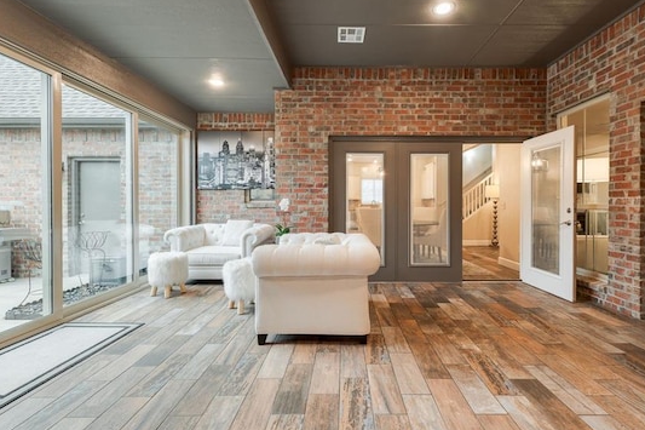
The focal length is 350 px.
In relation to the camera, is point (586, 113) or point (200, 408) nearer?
point (200, 408)

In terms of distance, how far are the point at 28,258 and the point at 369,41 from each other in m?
3.90

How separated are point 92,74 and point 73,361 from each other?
8.94 feet

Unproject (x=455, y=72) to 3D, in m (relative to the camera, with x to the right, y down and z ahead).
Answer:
(1.81, -1.93, 4.62)

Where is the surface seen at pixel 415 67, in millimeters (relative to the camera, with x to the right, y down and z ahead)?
(1252, -1974, 4595)

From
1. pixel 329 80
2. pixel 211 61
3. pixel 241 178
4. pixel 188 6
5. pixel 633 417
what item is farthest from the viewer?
pixel 241 178

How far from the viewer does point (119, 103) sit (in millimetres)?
4252

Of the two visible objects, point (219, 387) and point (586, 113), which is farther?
point (586, 113)

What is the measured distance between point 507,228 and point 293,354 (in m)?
4.99

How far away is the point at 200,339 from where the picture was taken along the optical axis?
293 cm

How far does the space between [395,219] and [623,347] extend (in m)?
2.77

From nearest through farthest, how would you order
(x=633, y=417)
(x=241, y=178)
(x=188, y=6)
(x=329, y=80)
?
(x=633, y=417) < (x=188, y=6) < (x=329, y=80) < (x=241, y=178)

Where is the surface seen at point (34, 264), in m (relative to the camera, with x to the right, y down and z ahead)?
(-2.51, 0.43, 3.27)

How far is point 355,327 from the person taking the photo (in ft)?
8.98

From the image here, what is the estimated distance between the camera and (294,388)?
2.13m

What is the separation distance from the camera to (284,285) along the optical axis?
279 cm

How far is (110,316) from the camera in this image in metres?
3.57

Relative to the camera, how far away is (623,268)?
3305 millimetres

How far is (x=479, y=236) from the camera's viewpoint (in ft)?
29.7

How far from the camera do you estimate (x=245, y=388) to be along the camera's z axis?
7.04 feet

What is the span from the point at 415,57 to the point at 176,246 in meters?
3.96

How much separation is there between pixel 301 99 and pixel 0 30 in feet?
9.58

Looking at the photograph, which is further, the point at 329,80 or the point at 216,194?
the point at 216,194
